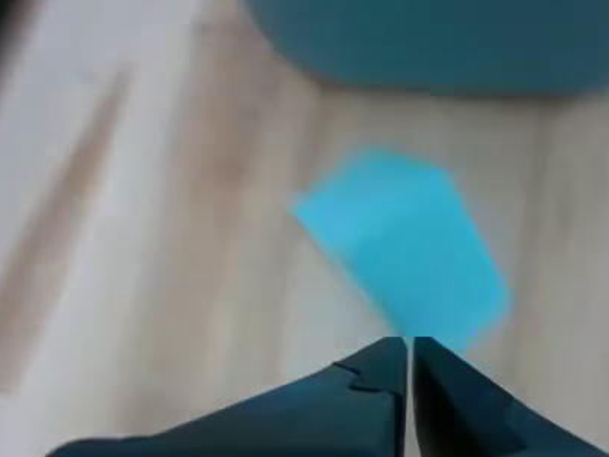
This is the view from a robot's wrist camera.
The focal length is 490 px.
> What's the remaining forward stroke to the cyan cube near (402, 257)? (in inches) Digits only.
0.9
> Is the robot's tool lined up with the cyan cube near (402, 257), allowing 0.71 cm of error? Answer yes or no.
no
